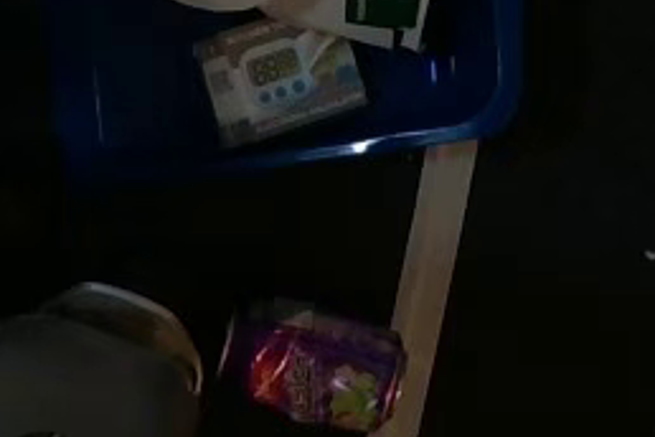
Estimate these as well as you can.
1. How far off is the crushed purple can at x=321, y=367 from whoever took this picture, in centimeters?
Relative to the camera, the crushed purple can at x=321, y=367 sits at a depth of 58.0 centimeters.
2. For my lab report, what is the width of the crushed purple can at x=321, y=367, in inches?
The crushed purple can at x=321, y=367 has a width of 2.5 inches.
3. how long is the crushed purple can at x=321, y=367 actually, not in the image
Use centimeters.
Along its longest axis, the crushed purple can at x=321, y=367 measures 10.3 centimeters.
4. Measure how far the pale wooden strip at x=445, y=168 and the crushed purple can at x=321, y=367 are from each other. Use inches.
Taking depth into account, the pale wooden strip at x=445, y=168 and the crushed purple can at x=321, y=367 are 5.8 inches apart.
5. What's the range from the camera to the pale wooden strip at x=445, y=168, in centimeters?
The pale wooden strip at x=445, y=168 sits 62.1 centimeters from the camera.
